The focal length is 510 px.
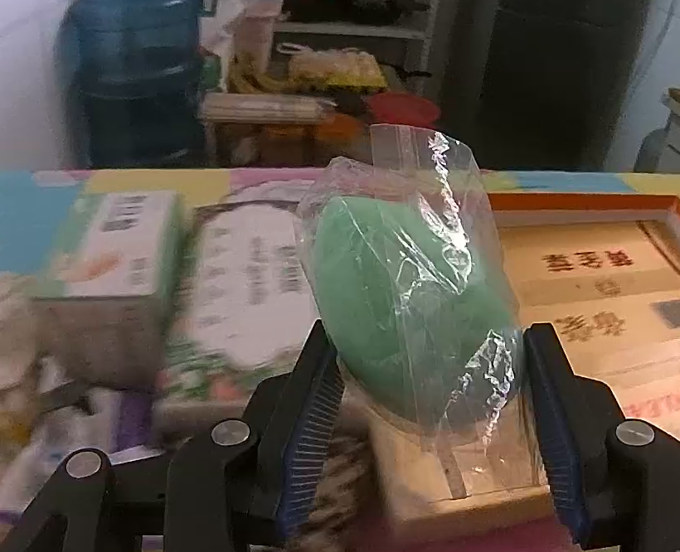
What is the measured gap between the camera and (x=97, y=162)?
98.0 centimetres

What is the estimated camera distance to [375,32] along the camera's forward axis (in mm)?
1860

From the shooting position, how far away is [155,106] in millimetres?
921

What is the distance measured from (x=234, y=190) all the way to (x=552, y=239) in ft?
0.833

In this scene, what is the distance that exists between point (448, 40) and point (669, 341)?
7.010 ft

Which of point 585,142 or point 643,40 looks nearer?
point 643,40

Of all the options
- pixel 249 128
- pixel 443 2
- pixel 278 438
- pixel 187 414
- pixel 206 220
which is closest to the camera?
pixel 278 438

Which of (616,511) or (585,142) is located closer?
(616,511)

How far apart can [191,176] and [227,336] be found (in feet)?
0.856

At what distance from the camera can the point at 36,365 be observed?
0.716 feet

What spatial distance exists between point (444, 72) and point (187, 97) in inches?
59.89

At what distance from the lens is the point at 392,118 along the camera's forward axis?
1.181 m

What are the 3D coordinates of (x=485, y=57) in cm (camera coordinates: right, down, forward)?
(53.6, -82.5, 175.6)

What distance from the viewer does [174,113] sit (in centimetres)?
94.9

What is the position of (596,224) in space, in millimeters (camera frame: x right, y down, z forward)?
(207, -39, 377)

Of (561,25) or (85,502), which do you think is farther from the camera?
(561,25)

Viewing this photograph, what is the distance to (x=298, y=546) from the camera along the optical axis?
6.70 inches

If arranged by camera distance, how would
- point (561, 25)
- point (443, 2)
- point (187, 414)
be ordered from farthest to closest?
point (443, 2) > point (561, 25) > point (187, 414)

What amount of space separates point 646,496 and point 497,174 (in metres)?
0.429

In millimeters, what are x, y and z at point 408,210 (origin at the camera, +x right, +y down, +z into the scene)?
(14, -13, 102)

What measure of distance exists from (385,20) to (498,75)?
513mm

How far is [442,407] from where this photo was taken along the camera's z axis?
0.089 metres

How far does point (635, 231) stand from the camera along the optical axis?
1.226 feet
